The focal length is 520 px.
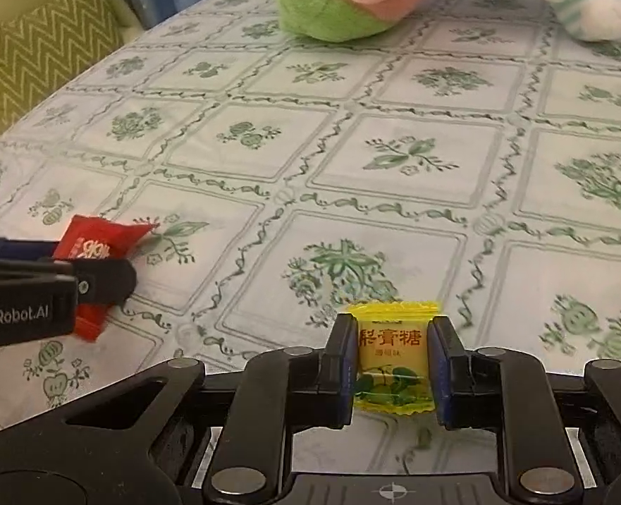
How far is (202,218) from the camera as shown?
257 millimetres

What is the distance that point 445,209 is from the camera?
0.735ft

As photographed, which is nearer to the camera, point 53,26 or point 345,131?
point 345,131

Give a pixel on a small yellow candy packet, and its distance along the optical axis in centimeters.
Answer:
(393,360), 12.9 centimeters

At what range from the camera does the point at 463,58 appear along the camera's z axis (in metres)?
0.33

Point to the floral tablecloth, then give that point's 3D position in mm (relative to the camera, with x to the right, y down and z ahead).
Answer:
[429,152], at (59, -50, 257)

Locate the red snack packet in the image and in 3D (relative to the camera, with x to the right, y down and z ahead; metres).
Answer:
[101, 240], at (-0.097, -0.004, 0.230)

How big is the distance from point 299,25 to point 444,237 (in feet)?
0.76

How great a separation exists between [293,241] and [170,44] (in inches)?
12.92

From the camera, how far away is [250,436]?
0.07m

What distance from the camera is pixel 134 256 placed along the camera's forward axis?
0.809 ft

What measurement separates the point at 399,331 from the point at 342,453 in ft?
0.17

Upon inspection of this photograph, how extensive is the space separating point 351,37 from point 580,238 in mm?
240

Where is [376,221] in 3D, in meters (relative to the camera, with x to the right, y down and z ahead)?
(0.028, -0.013, 0.229)

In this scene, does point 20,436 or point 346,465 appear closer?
point 20,436

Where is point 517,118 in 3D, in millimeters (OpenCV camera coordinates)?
(111, -72, 264)

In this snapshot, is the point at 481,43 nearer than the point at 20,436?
No

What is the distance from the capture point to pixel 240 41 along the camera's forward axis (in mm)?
435

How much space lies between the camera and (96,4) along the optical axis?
103.3 cm

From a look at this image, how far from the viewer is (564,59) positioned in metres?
0.31
